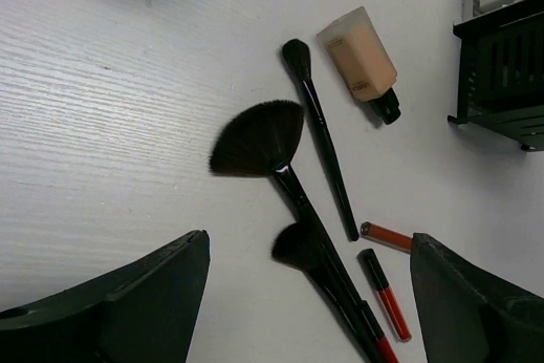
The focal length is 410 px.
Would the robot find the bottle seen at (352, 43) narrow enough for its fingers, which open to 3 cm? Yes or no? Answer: No
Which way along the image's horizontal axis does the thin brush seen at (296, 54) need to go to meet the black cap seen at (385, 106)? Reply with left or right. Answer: Right
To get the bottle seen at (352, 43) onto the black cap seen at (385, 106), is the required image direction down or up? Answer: Down
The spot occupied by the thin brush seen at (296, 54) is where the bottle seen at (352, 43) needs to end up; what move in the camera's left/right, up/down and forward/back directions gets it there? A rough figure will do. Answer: Left: 4 cm, down: 1 cm, back: 1 cm
